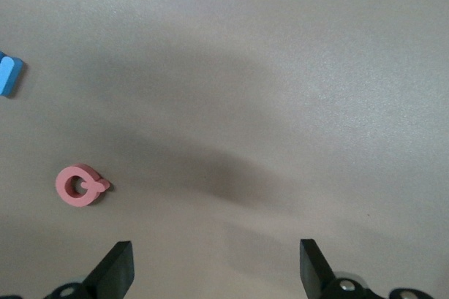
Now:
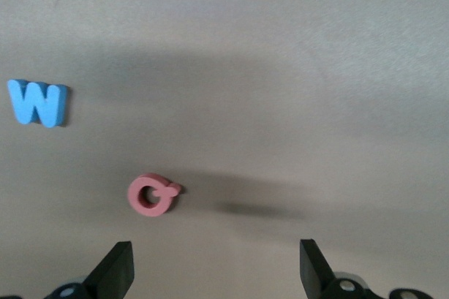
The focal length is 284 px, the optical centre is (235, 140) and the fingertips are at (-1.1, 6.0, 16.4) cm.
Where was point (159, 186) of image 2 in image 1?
[89, 179]
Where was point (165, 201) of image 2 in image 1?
[92, 194]
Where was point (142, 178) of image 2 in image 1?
[74, 167]
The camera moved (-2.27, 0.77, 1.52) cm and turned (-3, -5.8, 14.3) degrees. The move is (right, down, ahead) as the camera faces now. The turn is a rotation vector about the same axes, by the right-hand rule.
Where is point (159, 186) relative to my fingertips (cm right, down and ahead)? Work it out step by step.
In image 1: (89, 179)
Lens distortion: small
Without the rotation = (89, 179) rotated by (3, 5.8, -14.3) degrees = (136, 192)
Disparity in x = 136 - 159 = -23 px
Pixels from centre = 136 - 235 = -99 px
Depth = (focal length × move right - pixels from centre × move ahead) / disparity = (284 × (-2.27) - (-99) × 1.52) / (-23) = (-644.68 - (-150.48)) / (-23) = -494.2 / (-23) = 21.5 cm
Right of the camera = (x - centre x) × depth / focal length = (159 - 235) × 21.5 / 284 = -5.8 cm
Down from the camera = (y - centre y) × depth / focal length = (186 - 140) × 21.5 / 284 = 3.5 cm
From the fingertips = (right, down, depth) - fingertips = (-5.8, 3.5, 21.5) - (-1.1, 6.0, 16.4) = (-4.7, -2.5, 5.1) cm
Between the fingers? no
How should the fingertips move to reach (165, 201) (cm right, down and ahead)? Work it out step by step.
In image 1: (92, 194)
Lens distortion: small
Without the rotation = (92, 194) rotated by (3, 5.8, -14.3) degrees = (142, 205)
Disparity in x = 142 - 165 = -23 px
Pixels from centre = 142 - 235 = -93 px
Depth = (focal length × move right - pixels from centre × move ahead) / disparity = (284 × (-2.27) - (-93) × 1.52) / (-23) = (-644.68 - (-141.36)) / (-23) = -503.32 / (-23) = 21.9 cm
Right of the camera = (x - centre x) × depth / focal length = (165 - 235) × 21.9 / 284 = -5.4 cm
Down from the camera = (y - centre y) × depth / focal length = (201 - 140) × 21.9 / 284 = 4.7 cm
From the fingertips = (right, down, depth) - fingertips = (-5.4, 4.7, 21.9) - (-1.1, 6.0, 16.4) = (-4.3, -1.3, 5.5) cm
Between the fingers? no
